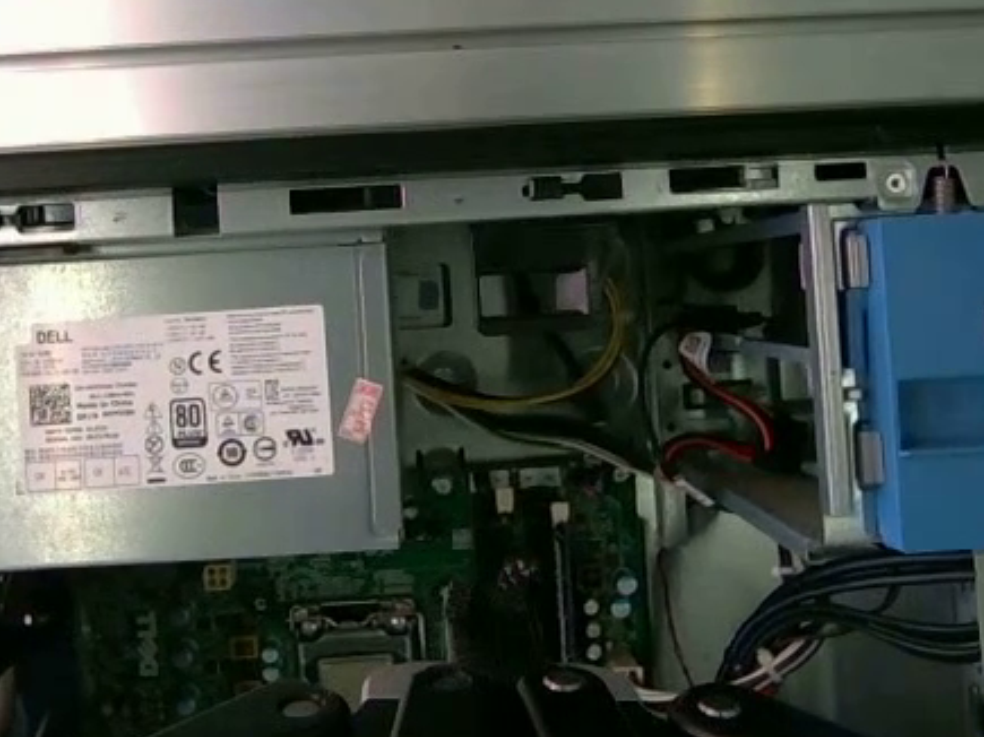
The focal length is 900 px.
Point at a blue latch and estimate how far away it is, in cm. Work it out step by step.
Location: (948, 340)
Edges: (949, 214), (975, 548)
Size in pixels = sqrt((975 - 949)^2 + (548 - 214)^2) = 335 px
Real size ≈ 8.1 cm
Distance = focal length * real size / size in pixels = 900 * 8.1 / 335 = 21.8 cm
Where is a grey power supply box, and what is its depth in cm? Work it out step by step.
Location: (191, 405)
Edges: (116, 258), (132, 560)
Size in pixels = sqrt((132 - 116)^2 + (560 - 258)^2) = 302 px
Real size ≈ 7.5 cm
Distance = focal length * real size / size in pixels = 900 * 7.5 / 302 = 22.4 cm
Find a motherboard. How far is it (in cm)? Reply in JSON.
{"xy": [516, 570], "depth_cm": 35.7}
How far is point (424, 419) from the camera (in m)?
0.374
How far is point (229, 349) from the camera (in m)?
0.222
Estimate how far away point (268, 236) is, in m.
0.223
